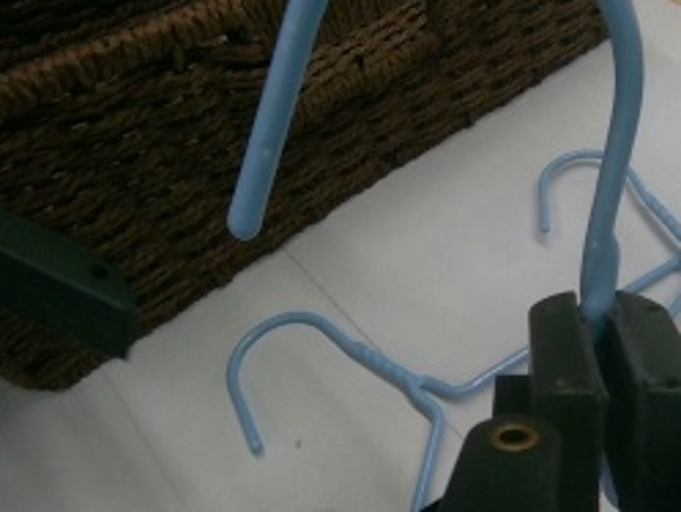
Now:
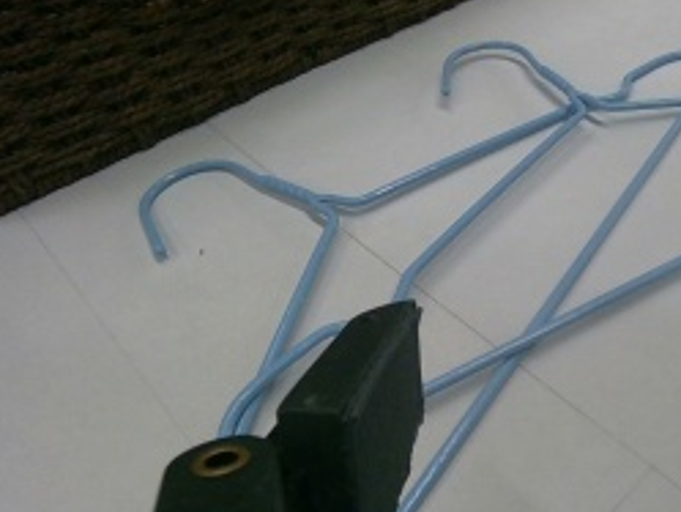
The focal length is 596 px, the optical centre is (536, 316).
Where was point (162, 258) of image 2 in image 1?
[259, 454]
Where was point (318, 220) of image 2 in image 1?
[421, 409]
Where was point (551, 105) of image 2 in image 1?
[660, 246]
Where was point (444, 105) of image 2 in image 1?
[542, 240]
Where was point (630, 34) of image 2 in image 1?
out of view
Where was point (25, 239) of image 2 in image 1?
[113, 411]
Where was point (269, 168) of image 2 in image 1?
[358, 322]
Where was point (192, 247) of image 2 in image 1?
[288, 436]
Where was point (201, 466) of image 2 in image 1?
on the gripper
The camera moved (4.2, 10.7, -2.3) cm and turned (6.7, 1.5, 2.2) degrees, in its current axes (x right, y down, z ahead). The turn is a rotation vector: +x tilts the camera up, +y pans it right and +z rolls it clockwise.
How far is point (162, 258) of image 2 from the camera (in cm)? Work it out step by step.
Match in image 1: (259, 454)
Lens distortion: small
Corrected for the turn = (259, 454) rotated by (-6.7, -1.5, -2.2) degrees = (236, 544)
Parallax in y = 544 − 258 = 286 px
Pixels from centre = 544 − 316 = 228 px
Depth = (focal length × move down − pixels from centre × move ahead) / parallax = (596 × 10.7 − 228 × (-2.3)) / 286 = (6377.2 − (-524.4)) / 286 = 6901.6 / 286 = 24.1 cm
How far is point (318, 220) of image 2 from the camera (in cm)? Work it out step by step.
Match in image 1: (421, 409)
Lens distortion: small
Corrected for the turn = (421, 409) rotated by (-6.7, -1.5, -2.2) degrees = (407, 488)
Parallax in y = 488 − 220 = 268 px
Pixels from centre = 488 − 316 = 172 px
Depth = (focal length × move down − pixels from centre × move ahead) / parallax = (596 × 10.7 − 172 × (-2.3)) / 268 = (6377.2 − (-395.6)) / 268 = 6772.8 / 268 = 25.3 cm
